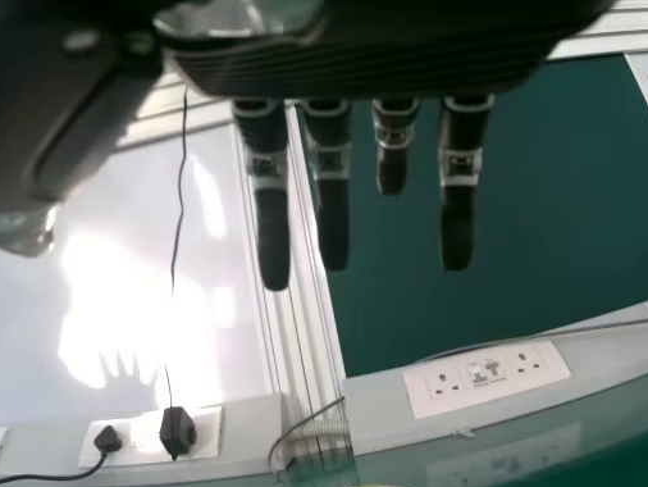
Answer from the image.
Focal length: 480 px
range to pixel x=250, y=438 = 61 centimeters
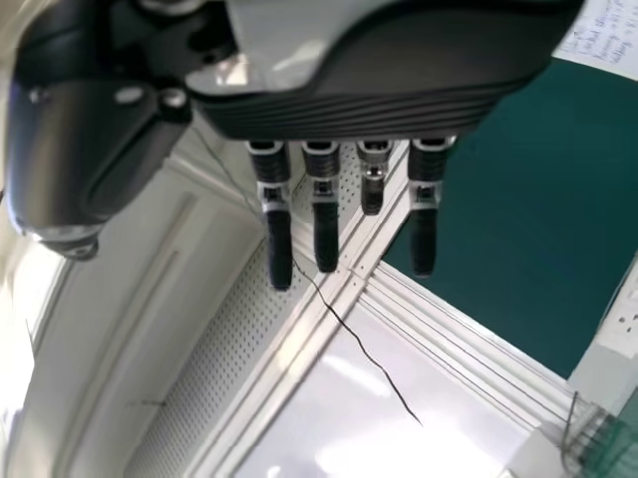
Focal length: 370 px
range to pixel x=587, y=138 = 68 centimeters
